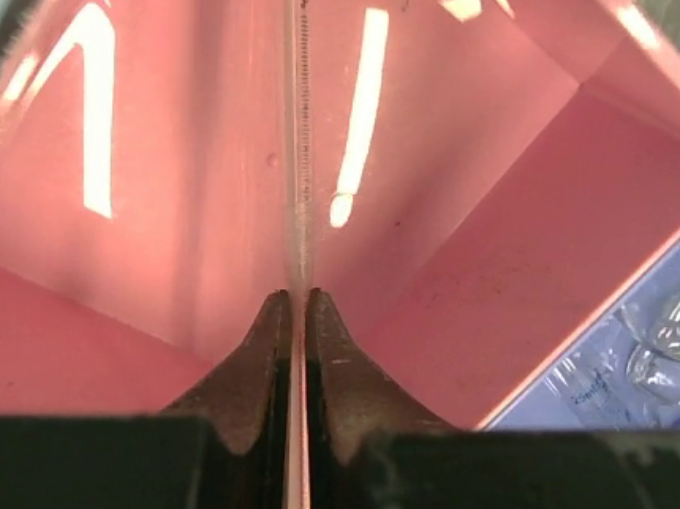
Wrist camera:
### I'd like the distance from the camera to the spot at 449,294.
214 mm, roughly.

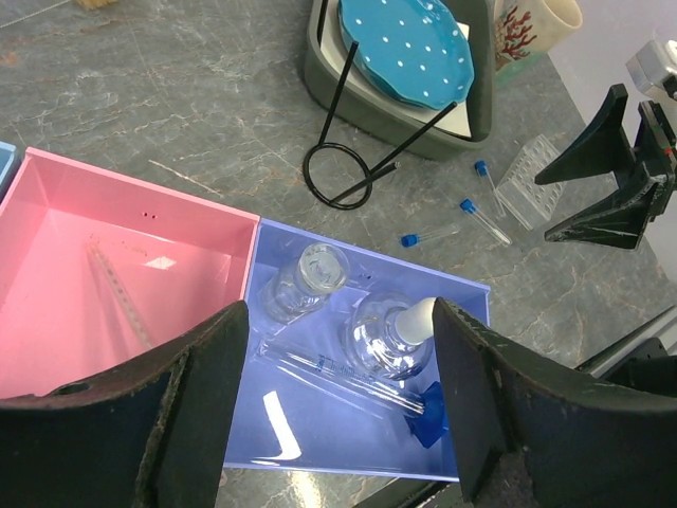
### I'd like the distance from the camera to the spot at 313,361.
361 mm, roughly.

